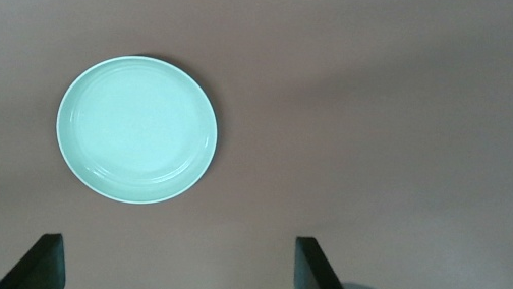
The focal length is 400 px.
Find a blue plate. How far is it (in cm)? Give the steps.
Pixel: (137, 133)
Opposite edges: (57, 129), (216, 129)
Size in pixels = 216 − 57 = 159 px
Physical size ≈ 19.6 cm
Depth = focal length × physical size ÷ size in pixels = 400 × 19.6 ÷ 159 = 49.3 cm
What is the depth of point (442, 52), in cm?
48.3
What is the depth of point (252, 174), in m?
0.534
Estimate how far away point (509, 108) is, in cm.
50.7
